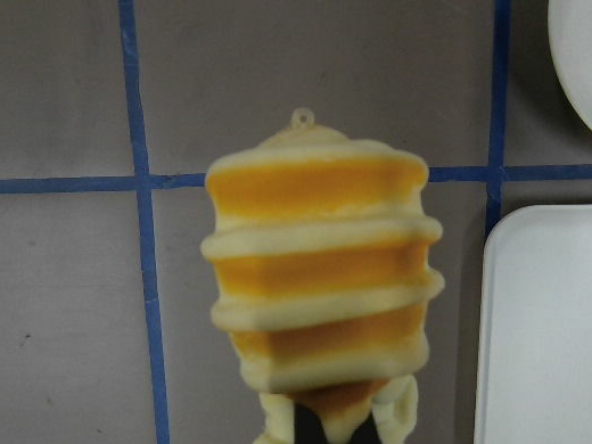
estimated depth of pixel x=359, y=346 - 13cm
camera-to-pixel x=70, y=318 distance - 38cm
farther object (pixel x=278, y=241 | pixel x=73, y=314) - Pixel x=73, y=314
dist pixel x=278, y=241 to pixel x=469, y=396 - 32cm
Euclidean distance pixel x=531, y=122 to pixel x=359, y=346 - 28cm
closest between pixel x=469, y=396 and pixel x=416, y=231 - Pixel x=416, y=231
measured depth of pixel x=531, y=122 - 35cm
